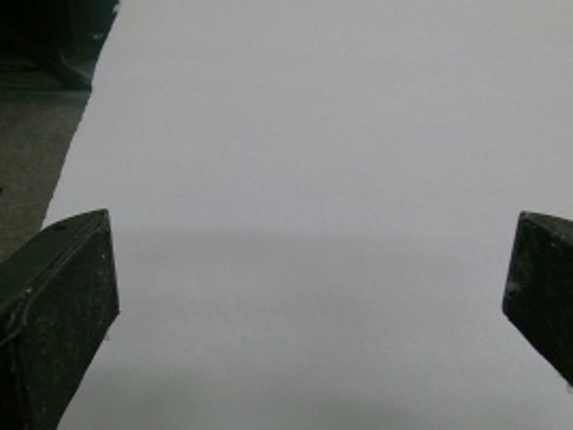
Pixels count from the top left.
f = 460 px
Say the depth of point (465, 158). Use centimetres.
24.1 cm
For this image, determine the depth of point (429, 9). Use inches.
13.7 in
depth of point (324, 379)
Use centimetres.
16.2 cm
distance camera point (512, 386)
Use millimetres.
165 mm
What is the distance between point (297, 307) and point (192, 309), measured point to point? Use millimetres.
40 mm
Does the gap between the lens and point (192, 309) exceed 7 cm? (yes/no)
yes
